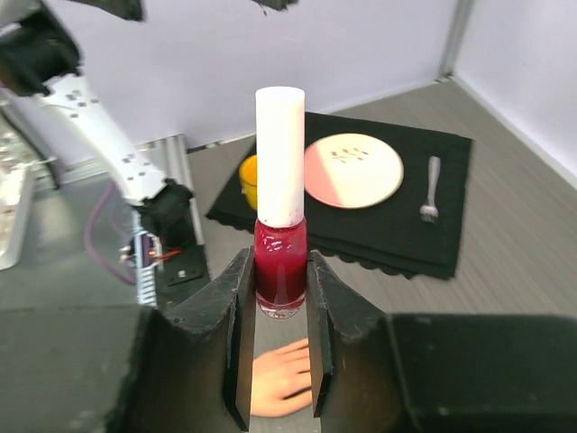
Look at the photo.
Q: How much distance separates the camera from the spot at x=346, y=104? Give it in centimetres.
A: 93.2 cm.
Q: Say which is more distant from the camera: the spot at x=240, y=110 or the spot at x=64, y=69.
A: The spot at x=240, y=110.
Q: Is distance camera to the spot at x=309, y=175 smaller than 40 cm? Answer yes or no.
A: No.
